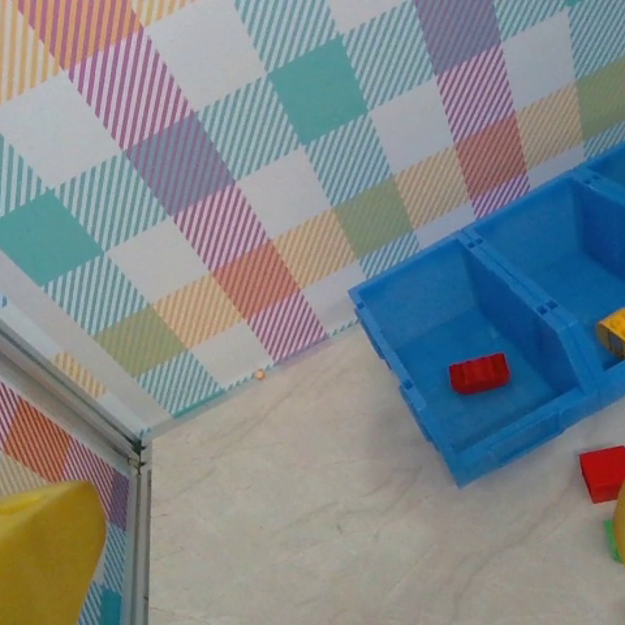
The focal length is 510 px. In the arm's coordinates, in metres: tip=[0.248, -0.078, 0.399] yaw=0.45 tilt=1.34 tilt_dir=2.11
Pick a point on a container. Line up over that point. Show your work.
Container: pixel (517, 444)
Where the gripper would land: below the picture
Error right in the picture ≈ 0.031 m
Error up in the picture ≈ 0.228 m
Picture right, in the arm's axes = (cos(yaw), sin(yaw)) = (cos(0.45), sin(0.45)) = (0.900, 0.435)
Picture up, in the arm's axes = (-sin(yaw), cos(yaw)) = (-0.435, 0.900)
Move = error right * picture right + error up * picture up = 0.031 * (0.900, 0.435) + 0.228 * (-0.435, 0.900) = (-0.071, 0.219) m
Target = tip + move = (0.248, -0.078) + (-0.071, 0.219) = (0.177, 0.141) m
Distance to move = sqrt((-0.071)^2 + 0.219^2) = 0.230 m
Lined up before moving (within 0.02 m)? 0.230 >= 0.02, so no
